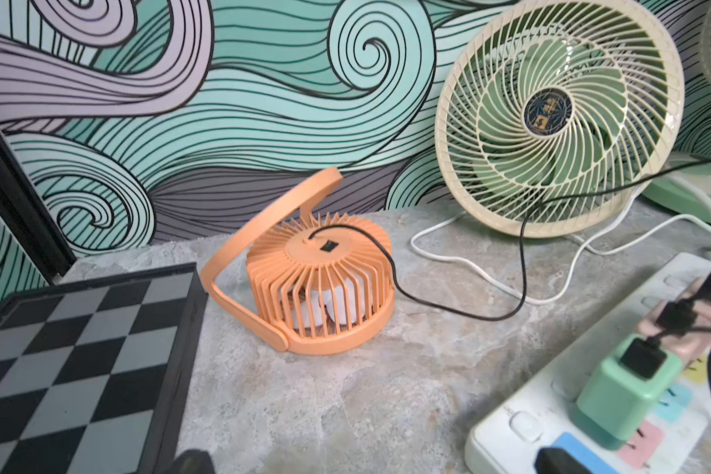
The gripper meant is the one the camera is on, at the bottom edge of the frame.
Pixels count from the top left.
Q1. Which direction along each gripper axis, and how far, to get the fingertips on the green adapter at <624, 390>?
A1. 11.8 centimetres right / 2.9 centimetres down / 5.4 centimetres forward.

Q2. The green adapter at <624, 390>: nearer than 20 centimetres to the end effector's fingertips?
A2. Yes.

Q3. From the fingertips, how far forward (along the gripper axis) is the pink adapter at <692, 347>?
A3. 7.3 centimetres.

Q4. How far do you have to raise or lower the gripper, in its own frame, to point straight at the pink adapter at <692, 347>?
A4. 2.0 centimetres down.

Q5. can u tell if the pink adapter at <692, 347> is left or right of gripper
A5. Right.

